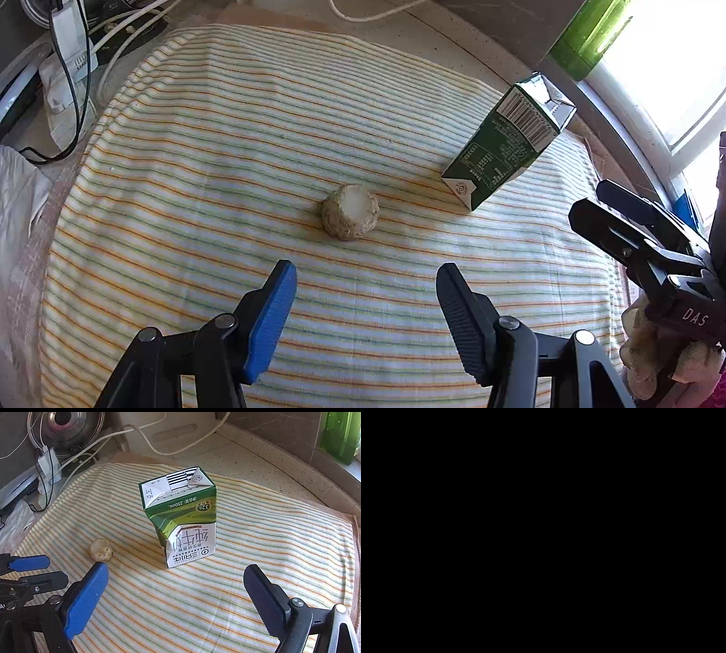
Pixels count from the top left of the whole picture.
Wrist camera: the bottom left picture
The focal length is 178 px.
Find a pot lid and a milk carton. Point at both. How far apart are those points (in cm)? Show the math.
Pot lid: pixel (65, 414), depth: about 45.0 cm
Milk carton: pixel (184, 519), depth: about 16.2 cm
Gap across the image: about 50.3 cm
Depth gap = 45.0 - 16.2 = 28.8 cm
Total distance = sqrt(gap across the image^2 + depth gap^2) = sqrt(50.3^2 + 28.8^2) = 58.0 cm
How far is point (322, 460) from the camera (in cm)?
25.1
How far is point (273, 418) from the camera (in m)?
0.315
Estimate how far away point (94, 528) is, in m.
0.281
